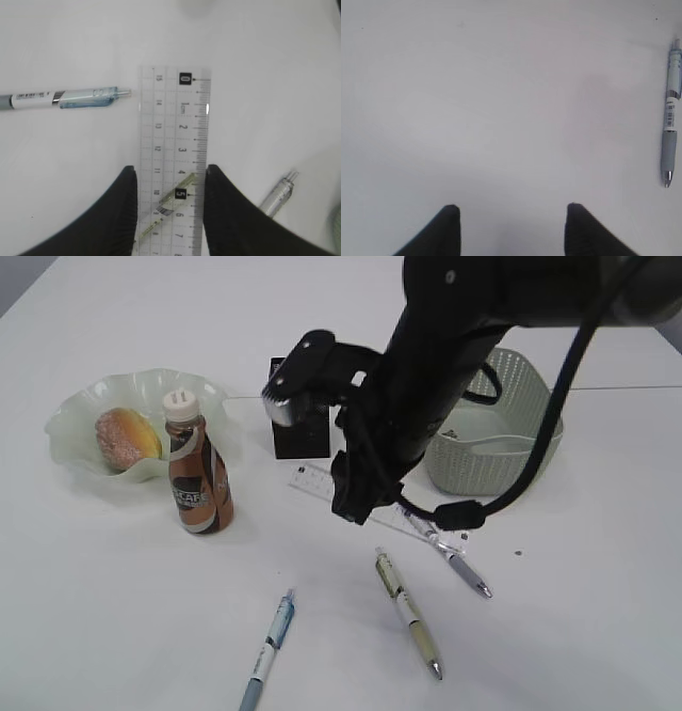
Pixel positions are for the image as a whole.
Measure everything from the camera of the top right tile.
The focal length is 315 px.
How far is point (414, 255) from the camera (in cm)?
8.3
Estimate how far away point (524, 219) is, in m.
0.295
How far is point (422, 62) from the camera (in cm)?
29.7
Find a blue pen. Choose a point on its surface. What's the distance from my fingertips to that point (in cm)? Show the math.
Where the fingertips would meet: at (513, 227), depth ≈ 12.0 cm
Blue pen: at (670, 116), depth ≈ 31.0 cm
Forward = object depth − fingertip depth = 31.0 − 12.0 = 19.0 cm
Right of the fingertips ≈ 15.7 cm
Down from the fingertips ≈ -5.8 cm
Distance = √(forward² + right² + down²) = √(19.0² + 15.7² + (-5.8)²) = 25.3 cm
